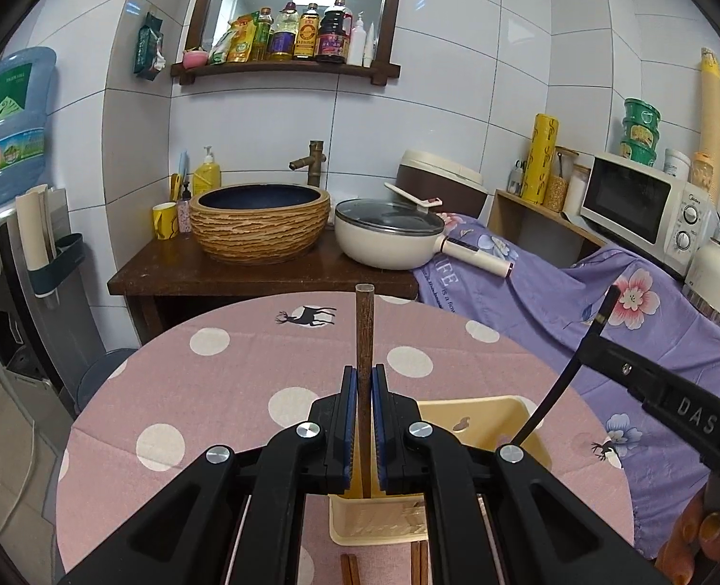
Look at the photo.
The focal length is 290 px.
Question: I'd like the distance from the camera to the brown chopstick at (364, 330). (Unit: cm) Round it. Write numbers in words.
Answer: Eleven centimetres

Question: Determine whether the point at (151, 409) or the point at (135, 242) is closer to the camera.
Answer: The point at (151, 409)

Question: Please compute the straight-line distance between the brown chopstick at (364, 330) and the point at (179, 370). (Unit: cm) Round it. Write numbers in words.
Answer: Thirty-eight centimetres

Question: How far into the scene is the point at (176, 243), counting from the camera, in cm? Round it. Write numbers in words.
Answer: Seventy-five centimetres

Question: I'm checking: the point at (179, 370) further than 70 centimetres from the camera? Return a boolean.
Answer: False

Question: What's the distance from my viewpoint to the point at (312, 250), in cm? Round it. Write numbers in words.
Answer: Seventy-eight centimetres

